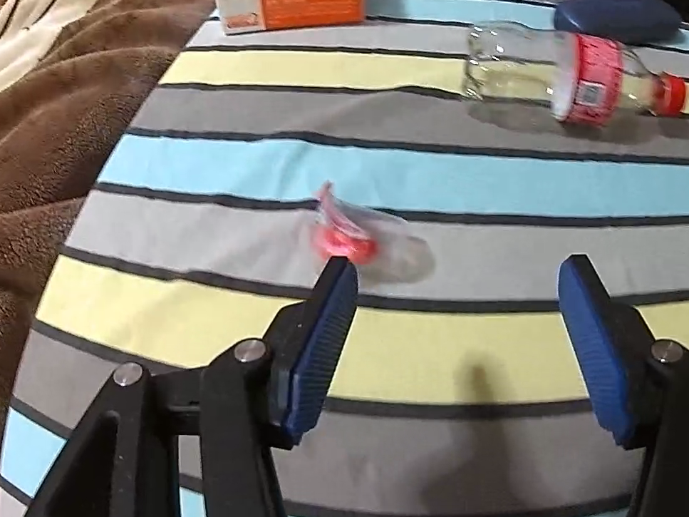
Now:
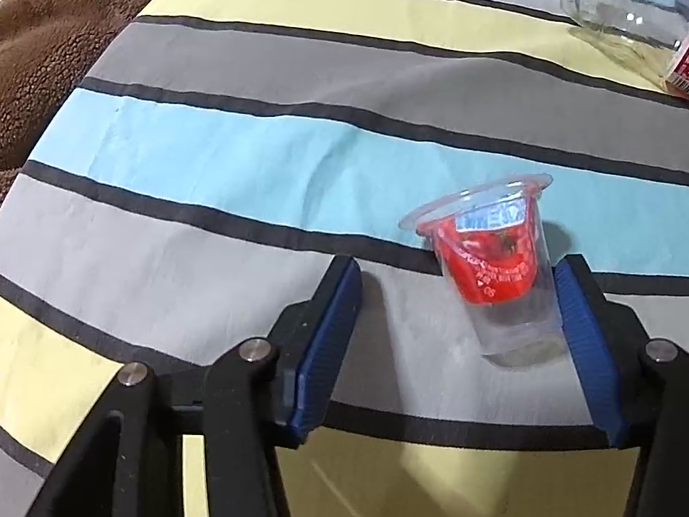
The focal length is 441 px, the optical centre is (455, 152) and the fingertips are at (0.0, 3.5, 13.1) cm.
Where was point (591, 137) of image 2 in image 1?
[458, 133]
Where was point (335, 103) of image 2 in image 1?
[295, 130]
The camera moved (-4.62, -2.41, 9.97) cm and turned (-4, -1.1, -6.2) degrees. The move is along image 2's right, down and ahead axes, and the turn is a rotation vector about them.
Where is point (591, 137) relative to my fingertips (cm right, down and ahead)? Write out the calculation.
Same point in image 1: (458, 133)
Lens distortion: small
Without the rotation = (458, 133) rotated by (4, 1.1, 6.2) degrees = (470, 103)
Parallax in x = 470 - 591 = -121 px
Pixels from centre = 470 - 455 = 15 px
Depth = (focal length · move right - pixels from centre · move ahead) / parallax = (441 · (-4.62) - 15 · 9.97) / (-121) = (-2037.42 - 149.55) / (-121) = -2186.97 / (-121) = 18.1 cm
Right of the camera ≈ 5.8 cm
Down from the camera ≈ -0.6 cm
Offset = (right, down, depth) - fingertips = (5.8, -0.6, 18.1) - (0.0, 3.5, 13.1) = (5.8, -4.1, 5.0) cm
If I closed now, would that point be between the fingertips? no
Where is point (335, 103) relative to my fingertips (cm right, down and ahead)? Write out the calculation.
Same point in image 1: (295, 130)
Lens distortion: too large to triangulate
Estimated depth ≈ 16.6 cm
Right of the camera ≈ -4.7 cm
Down from the camera ≈ -1.9 cm
Offset = (right, down, depth) - fingertips = (-4.7, -1.9, 16.6) - (0.0, 3.5, 13.1) = (-4.7, -5.4, 3.5) cm
If I closed now, would that point be between the fingertips? no
